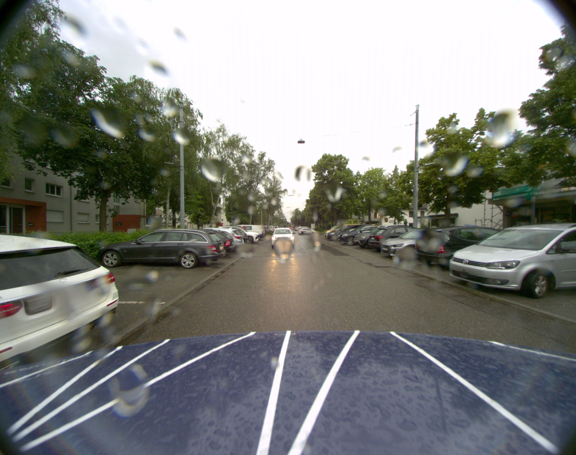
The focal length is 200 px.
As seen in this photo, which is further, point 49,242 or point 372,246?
point 372,246

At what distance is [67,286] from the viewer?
2.40 metres

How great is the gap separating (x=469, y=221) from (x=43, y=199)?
157 feet

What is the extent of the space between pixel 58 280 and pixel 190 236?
17.6 feet

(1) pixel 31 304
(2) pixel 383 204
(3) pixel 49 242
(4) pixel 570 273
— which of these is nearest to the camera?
(1) pixel 31 304

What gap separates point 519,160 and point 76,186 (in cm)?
3354

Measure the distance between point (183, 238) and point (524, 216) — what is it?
88.0ft

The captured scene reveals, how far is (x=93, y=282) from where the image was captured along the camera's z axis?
2.76 metres

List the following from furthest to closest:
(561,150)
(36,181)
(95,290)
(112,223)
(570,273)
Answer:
(112,223) → (36,181) → (561,150) → (570,273) → (95,290)

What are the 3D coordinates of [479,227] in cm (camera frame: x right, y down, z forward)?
(2322, -29, 2463)

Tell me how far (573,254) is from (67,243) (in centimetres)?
1493

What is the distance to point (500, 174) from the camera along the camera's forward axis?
14.9 meters

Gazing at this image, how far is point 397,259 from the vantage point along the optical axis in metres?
10.3

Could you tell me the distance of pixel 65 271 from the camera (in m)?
2.51

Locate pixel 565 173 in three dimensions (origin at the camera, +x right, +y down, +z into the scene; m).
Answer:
(15.26, -3.11, 11.19)

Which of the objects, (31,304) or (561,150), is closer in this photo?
(31,304)

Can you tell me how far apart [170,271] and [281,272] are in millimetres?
4188

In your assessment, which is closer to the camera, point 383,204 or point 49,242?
point 49,242

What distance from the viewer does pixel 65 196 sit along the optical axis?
21704mm

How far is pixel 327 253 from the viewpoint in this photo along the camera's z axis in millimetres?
12665

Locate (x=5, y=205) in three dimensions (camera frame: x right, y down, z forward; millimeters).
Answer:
(-19463, -1642, 13889)

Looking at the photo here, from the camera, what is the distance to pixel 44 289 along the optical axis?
2.21 metres

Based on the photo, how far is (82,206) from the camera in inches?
948
